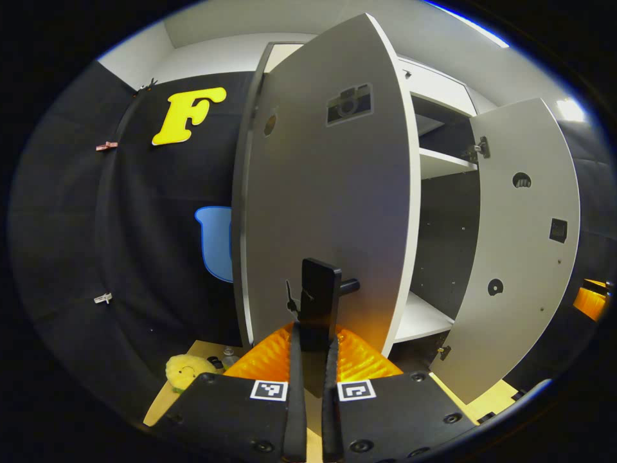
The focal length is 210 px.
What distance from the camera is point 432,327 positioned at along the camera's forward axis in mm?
164

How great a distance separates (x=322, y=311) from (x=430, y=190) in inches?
9.16

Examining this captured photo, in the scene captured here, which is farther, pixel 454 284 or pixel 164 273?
pixel 164 273

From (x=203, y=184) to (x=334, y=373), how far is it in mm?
409

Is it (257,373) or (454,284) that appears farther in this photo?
(454,284)

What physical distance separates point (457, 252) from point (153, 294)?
1.994 feet

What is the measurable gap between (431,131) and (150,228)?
0.556m

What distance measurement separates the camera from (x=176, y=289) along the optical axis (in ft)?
1.288

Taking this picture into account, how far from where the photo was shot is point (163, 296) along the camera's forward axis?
1.278 feet

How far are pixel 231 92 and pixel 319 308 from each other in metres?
0.490

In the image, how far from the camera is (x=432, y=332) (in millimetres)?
158

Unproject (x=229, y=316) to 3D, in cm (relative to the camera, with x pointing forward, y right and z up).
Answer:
(42.8, -18.9, -22.9)

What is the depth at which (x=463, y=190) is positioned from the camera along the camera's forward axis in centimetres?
17.4

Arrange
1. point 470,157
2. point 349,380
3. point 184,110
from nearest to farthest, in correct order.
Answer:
point 349,380, point 470,157, point 184,110

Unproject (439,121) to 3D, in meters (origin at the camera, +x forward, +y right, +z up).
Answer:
(0.175, 0.155, 0.149)

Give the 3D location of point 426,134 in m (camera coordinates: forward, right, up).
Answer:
(0.225, 0.165, 0.155)

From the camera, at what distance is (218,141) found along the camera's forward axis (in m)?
0.351

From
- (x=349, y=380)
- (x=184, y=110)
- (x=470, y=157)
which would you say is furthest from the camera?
(x=184, y=110)

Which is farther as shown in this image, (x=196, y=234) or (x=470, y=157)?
(x=196, y=234)

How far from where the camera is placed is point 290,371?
0.074 m

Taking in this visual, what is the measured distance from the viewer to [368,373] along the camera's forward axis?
0.070 m

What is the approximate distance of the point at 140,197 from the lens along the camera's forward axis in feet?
1.112

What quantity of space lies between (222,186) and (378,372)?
40.2 cm
